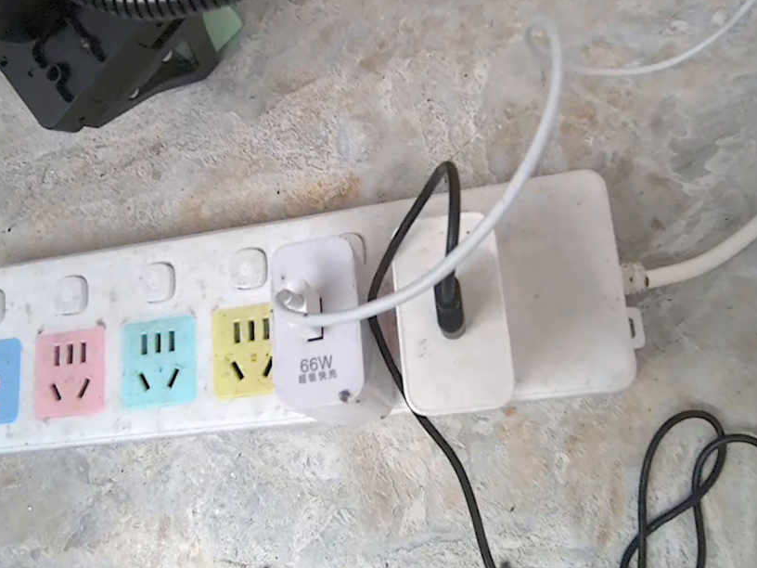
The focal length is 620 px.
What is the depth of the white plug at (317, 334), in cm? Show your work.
Real size: about 2.9 cm
Edge pixels: (272, 346), (362, 324)
Apparent size = sqrt((362 - 272)^2 + (346 - 324)^2) = 93 px
Distance = focal length * real size / apparent size = 620 * 2.9 / 93 = 19.3 cm
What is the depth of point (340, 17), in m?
0.315
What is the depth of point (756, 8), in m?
0.272
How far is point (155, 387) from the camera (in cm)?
26.2
